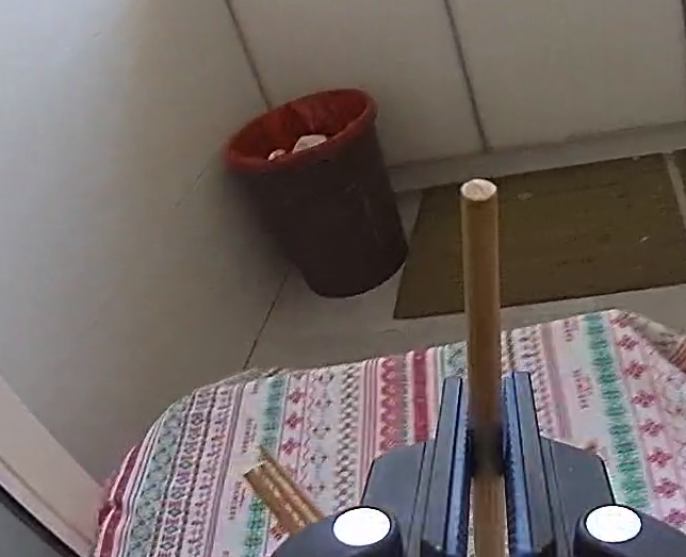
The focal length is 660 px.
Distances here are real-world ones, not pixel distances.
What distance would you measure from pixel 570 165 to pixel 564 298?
0.364 metres

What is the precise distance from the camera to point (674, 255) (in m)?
0.942

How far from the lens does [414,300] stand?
43.01 inches

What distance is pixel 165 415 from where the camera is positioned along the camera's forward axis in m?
0.679

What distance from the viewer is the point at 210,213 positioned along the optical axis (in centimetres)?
107.5

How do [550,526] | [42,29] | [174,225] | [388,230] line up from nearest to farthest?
[550,526] → [42,29] → [174,225] → [388,230]

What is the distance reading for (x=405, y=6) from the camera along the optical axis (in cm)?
106.6

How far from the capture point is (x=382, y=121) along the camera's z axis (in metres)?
1.234

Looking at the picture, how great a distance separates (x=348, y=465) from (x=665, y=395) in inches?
10.57

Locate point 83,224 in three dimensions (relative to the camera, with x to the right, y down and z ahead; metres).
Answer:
(-0.340, -0.064, 0.806)

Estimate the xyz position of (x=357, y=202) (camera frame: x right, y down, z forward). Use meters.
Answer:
(0.022, -0.122, 1.066)

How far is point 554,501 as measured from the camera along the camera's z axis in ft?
0.268

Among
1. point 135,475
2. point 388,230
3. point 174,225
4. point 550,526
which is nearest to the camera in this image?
point 550,526

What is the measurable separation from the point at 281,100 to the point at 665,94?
72.9 centimetres

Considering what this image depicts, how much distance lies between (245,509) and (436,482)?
500 mm

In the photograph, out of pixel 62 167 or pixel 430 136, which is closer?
pixel 62 167

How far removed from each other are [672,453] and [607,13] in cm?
81.3

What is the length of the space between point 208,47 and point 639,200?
2.658 feet

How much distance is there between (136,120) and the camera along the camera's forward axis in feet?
2.996

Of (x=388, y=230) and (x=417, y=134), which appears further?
(x=417, y=134)

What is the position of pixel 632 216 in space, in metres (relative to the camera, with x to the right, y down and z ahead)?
(0.493, -0.105, 1.045)

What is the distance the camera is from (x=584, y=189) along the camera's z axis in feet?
3.771

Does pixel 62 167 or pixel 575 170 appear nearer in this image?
pixel 62 167
